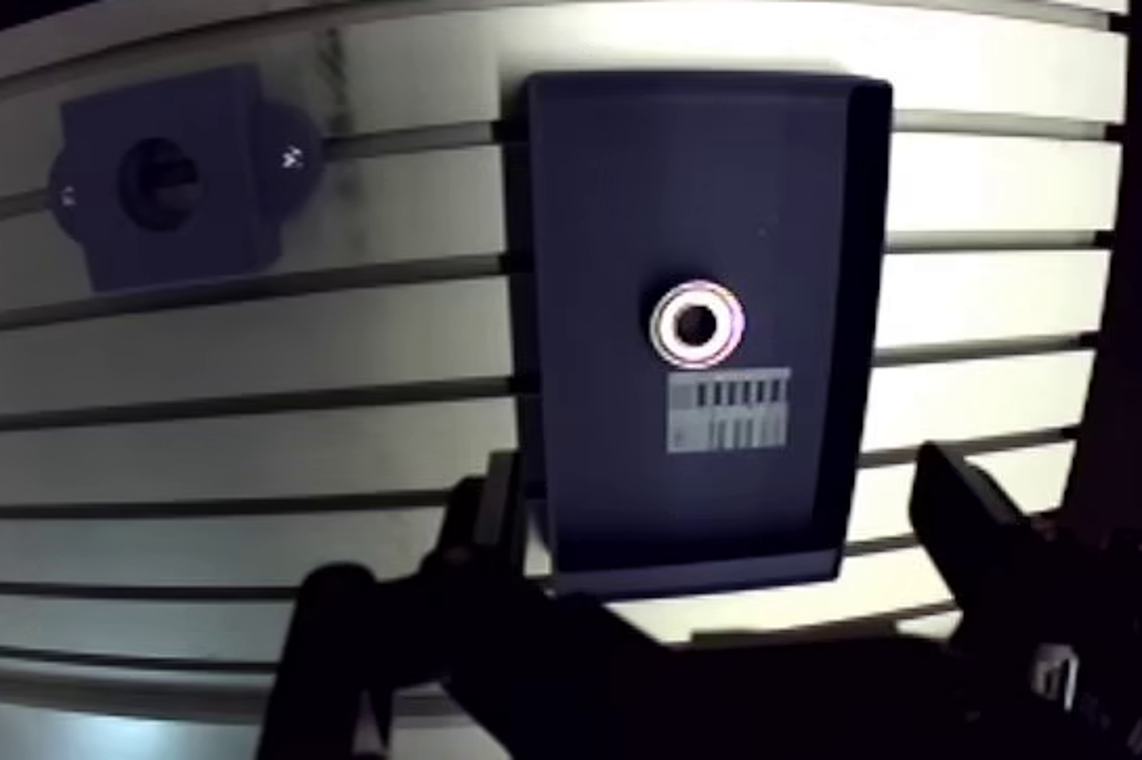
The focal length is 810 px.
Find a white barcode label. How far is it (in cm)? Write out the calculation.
Position in the image: (744, 412)
Edges: (666, 410), (788, 410)
Apparent size = 788 - 666 = 122 px
Actual size: about 5.1 cm
Depth = focal length * actual size / apparent size = 810 * 5.1 / 122 = 33.9 cm
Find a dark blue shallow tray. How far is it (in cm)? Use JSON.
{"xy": [599, 179], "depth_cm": 28.4}
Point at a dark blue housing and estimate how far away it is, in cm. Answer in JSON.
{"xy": [171, 177], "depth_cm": 27.2}
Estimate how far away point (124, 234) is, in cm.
25.8
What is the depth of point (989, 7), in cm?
27.4
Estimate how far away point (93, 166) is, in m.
0.248
